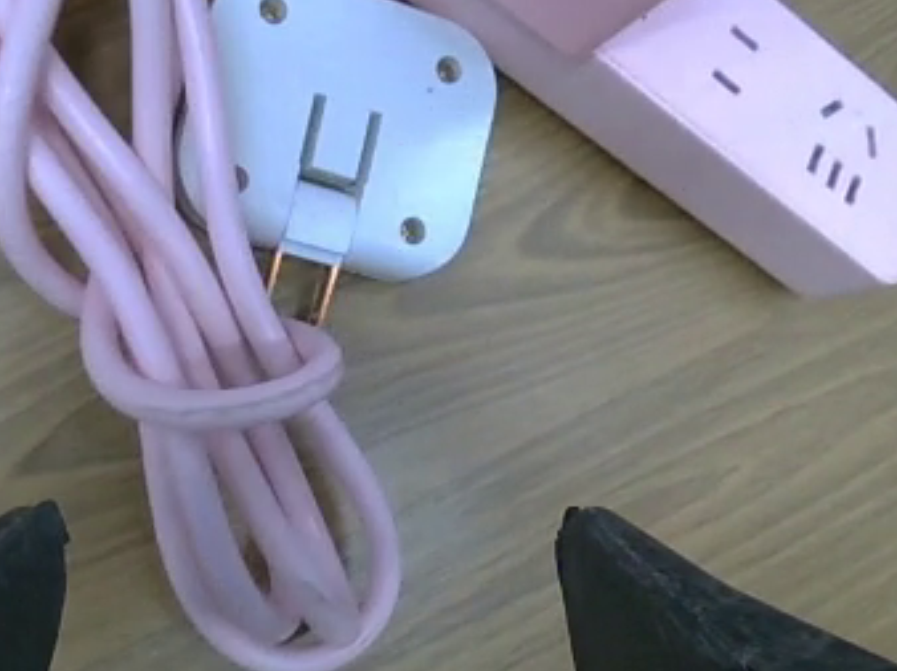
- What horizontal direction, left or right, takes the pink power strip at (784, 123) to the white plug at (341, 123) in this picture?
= left
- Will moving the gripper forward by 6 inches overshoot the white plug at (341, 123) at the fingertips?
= yes
